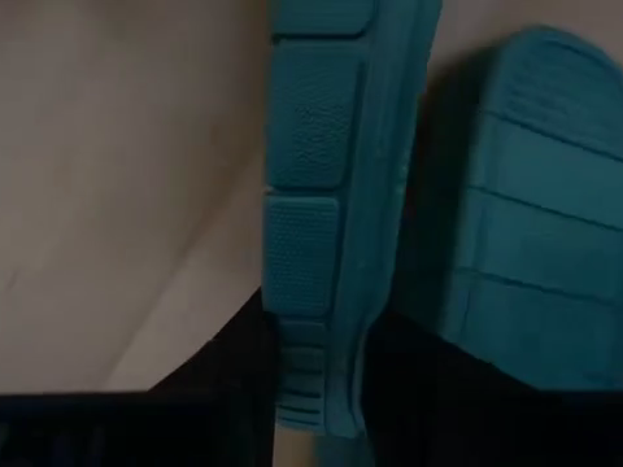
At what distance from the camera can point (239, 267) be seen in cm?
18.2

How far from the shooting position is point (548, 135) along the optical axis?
0.430 feet

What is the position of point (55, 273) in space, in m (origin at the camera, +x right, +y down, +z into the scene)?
(-0.104, 0.016, 0.161)

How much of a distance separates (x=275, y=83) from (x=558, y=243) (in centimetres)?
10.4

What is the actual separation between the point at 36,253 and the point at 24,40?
80 mm

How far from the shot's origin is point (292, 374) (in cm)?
8.8

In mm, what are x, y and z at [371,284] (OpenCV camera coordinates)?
(12, 10, 85)

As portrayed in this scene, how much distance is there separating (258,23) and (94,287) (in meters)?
0.126

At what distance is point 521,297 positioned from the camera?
12.8cm

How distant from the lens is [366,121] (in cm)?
7.9

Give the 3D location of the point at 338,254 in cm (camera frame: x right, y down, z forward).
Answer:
(0.5, 0.4, 8.4)

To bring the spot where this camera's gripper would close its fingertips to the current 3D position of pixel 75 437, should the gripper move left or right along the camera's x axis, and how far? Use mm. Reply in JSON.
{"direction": "left", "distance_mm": 20}

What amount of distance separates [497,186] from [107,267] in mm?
146

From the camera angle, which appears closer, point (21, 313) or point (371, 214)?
point (371, 214)

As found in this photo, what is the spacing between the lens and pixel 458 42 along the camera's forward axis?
7.41 inches

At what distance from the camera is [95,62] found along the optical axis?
0.151m

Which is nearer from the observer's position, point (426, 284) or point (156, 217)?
point (426, 284)

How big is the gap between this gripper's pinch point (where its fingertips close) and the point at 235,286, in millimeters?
81

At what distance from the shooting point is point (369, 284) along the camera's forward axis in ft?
0.279

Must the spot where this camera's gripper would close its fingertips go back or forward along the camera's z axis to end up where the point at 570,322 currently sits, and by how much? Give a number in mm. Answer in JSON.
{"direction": "forward", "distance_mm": 27}

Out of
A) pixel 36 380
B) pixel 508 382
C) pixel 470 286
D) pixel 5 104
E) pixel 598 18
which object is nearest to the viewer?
pixel 508 382

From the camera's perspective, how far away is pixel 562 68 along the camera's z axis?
0.132m

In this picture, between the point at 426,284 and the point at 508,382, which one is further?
the point at 426,284

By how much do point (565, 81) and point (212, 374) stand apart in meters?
0.134

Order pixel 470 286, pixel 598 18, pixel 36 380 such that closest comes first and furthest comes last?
pixel 470 286, pixel 36 380, pixel 598 18

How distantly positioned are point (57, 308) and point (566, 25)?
0.843 feet

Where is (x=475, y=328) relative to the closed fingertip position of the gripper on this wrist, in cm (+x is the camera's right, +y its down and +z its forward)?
(4.5, 0.6, 1.1)
